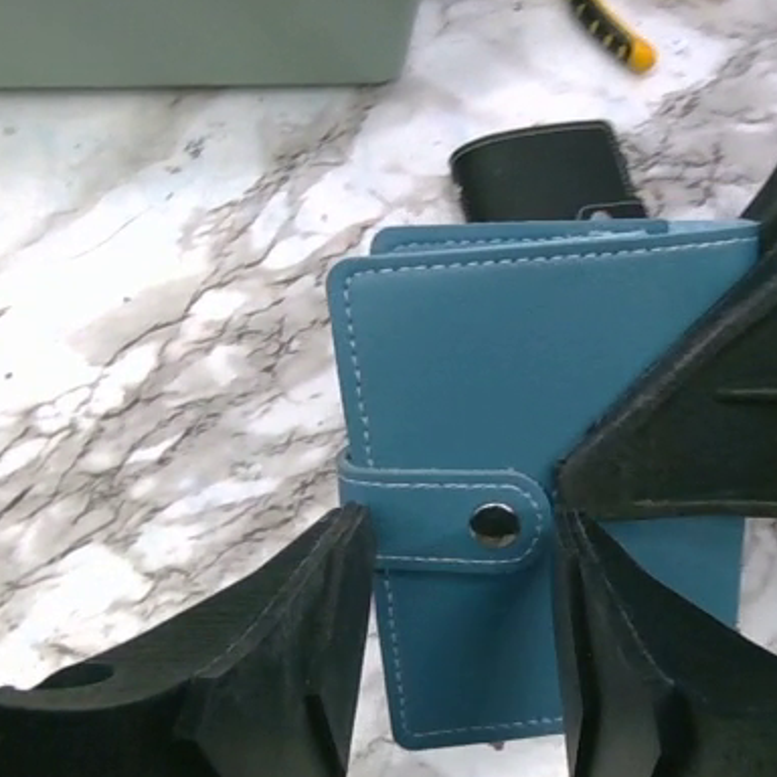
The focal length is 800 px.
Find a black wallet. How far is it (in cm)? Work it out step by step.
Position in the image: (559, 170)
Edge pixels: (454, 174), (626, 168)
Span in the image = sqrt((626 - 454)^2 + (174 - 168)^2) = 172 px
Actual span: about 7.5 cm
Distance = focal length * actual span / span in the image = 800 * 7.5 / 172 = 34.9 cm
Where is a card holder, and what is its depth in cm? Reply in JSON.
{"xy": [486, 338], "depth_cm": 14.3}
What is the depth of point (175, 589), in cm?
29.8
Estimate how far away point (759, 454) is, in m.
0.150
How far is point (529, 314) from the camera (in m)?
0.142
